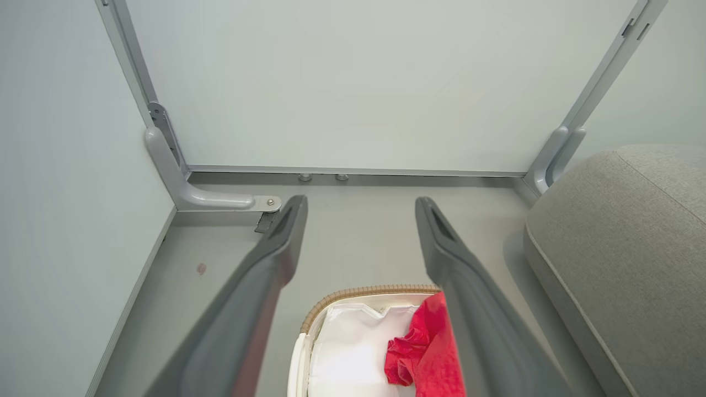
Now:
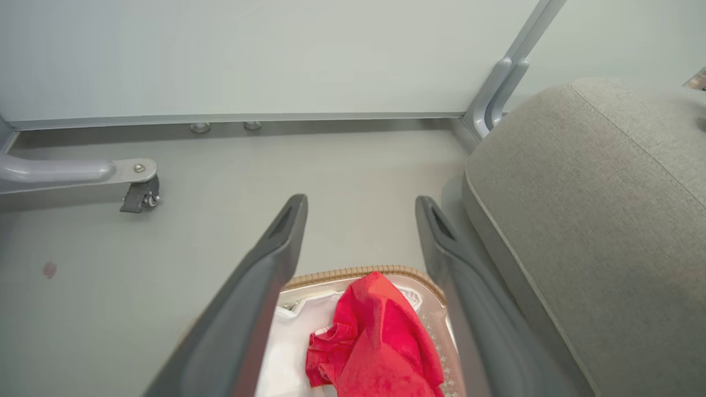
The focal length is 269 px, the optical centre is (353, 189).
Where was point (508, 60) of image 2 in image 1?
[565, 129]
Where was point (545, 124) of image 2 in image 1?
[593, 183]
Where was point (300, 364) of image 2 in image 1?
[381, 364]
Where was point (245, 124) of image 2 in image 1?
[336, 176]
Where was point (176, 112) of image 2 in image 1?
[294, 165]
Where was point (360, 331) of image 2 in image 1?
[432, 338]
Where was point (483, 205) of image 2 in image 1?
[544, 253]
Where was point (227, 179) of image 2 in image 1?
[323, 217]
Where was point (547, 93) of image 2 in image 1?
[595, 158]
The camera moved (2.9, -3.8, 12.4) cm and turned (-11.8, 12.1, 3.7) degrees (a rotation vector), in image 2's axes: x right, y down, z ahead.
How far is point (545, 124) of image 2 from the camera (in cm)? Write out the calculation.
In image 1: (593, 183)
Lens distortion: too large to triangulate
Depth by eye ≈ 36.8 cm
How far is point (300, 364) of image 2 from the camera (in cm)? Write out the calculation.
In image 1: (381, 364)
Lens distortion: small
Corrected for the turn = (381, 364) rotated by (11.8, -12.1, -3.7) degrees = (332, 293)
Shift in y = 293 - 364 = -71 px
Pixels from centre = 293 - 189 = 104 px
Depth = (focal length · move down - pixels from centre · move ahead) / shift = (269 · (-3.8) - 104 · 12.4) / (-71) = (-1022.2 - 1289.6) / (-71) = -2311.8 / (-71) = 32.6 cm
